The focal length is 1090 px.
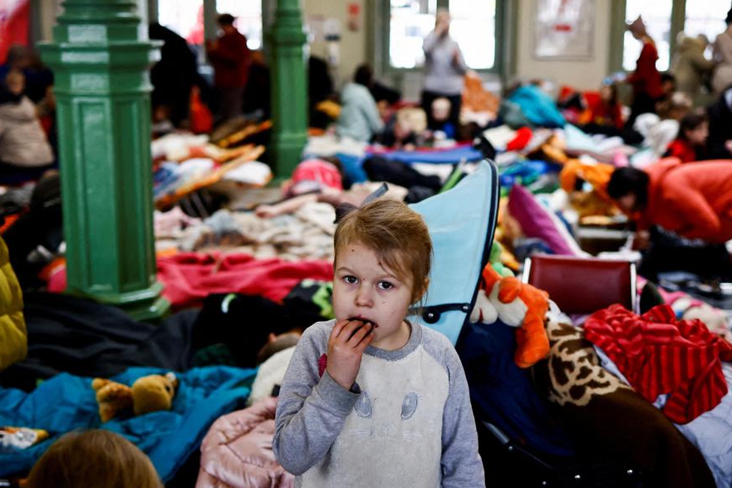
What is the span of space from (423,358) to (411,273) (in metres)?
0.14

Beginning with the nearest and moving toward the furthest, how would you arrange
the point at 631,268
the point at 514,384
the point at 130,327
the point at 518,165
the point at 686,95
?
1. the point at 514,384
2. the point at 631,268
3. the point at 130,327
4. the point at 518,165
5. the point at 686,95

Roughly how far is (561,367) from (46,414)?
1470 millimetres

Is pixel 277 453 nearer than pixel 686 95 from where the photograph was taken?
Yes

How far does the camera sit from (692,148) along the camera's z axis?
6.52 meters

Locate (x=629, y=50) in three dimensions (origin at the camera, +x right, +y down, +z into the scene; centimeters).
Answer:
(300, -220, 1247)

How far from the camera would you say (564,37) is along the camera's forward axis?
12461 millimetres

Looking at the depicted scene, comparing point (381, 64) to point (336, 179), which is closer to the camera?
point (336, 179)

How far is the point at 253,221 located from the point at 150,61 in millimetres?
1670

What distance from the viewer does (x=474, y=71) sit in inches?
494

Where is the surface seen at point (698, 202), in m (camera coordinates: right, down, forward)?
(1.49, -0.19, 4.87)

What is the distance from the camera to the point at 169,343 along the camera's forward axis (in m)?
3.56

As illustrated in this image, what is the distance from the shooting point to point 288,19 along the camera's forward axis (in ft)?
25.4

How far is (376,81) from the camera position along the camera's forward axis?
467 inches

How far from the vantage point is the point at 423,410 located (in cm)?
155

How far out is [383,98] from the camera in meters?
11.3

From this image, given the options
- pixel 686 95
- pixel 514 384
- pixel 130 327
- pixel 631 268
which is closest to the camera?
pixel 514 384

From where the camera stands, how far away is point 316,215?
5.43 meters

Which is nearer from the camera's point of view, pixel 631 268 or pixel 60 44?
pixel 631 268

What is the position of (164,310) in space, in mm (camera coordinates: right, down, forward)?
(-749, 248, 4059)

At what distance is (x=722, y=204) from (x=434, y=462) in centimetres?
373

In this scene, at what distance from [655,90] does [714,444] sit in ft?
27.4

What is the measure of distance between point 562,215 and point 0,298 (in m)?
3.58
